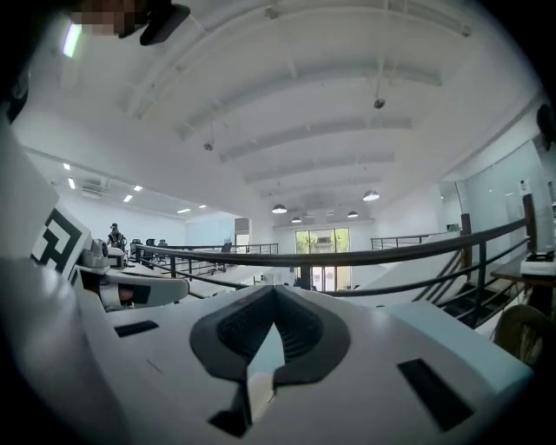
I'd like the distance from the camera to the spot at pixel (215, 111).

2.30 m.

Estimate how far from the lens the spot at pixel (228, 148) is.

3.65 m.

The spot at pixel (256, 160) is how far from the camera?

4.41 m.

How far is the spot at pixel (194, 185) from me, looking through this camera?

3.45 m.

farther from camera: the spot at pixel (182, 132) than the spot at pixel (201, 108)?

Yes.

